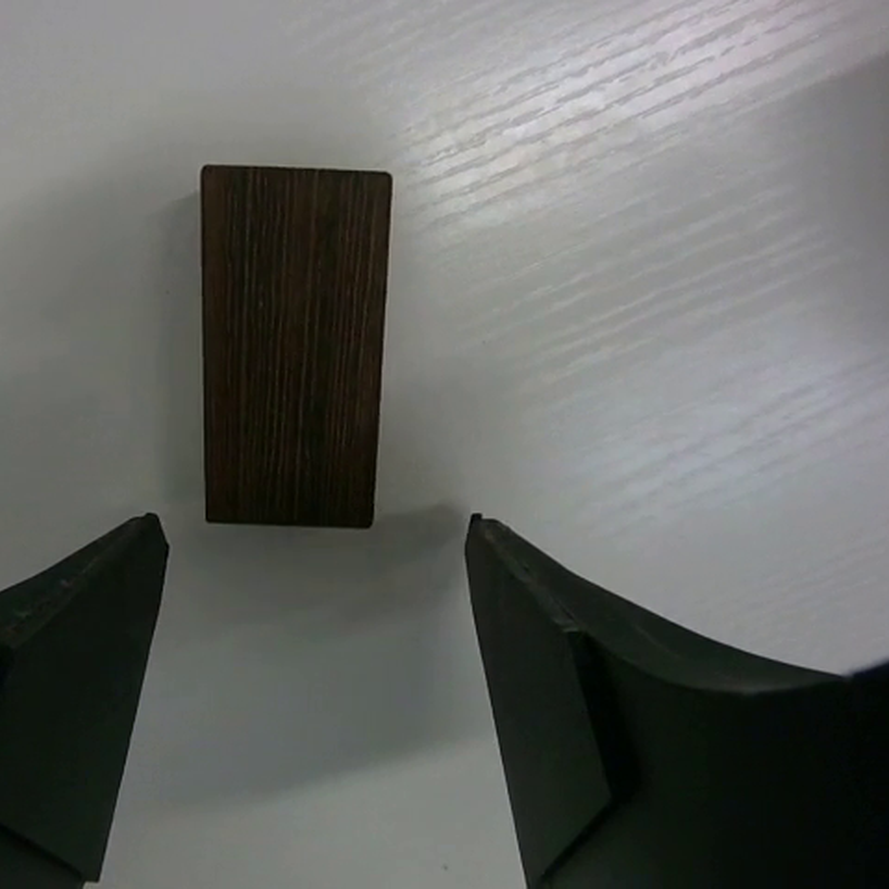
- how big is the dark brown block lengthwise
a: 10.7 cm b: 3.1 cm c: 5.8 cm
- c
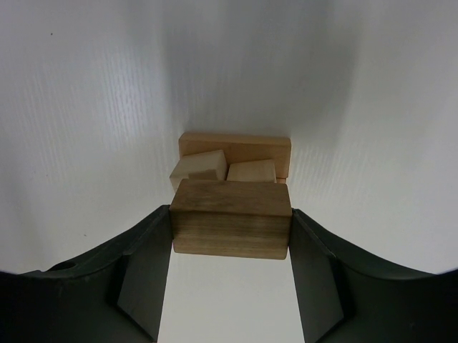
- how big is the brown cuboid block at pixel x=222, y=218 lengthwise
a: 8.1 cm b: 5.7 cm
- b
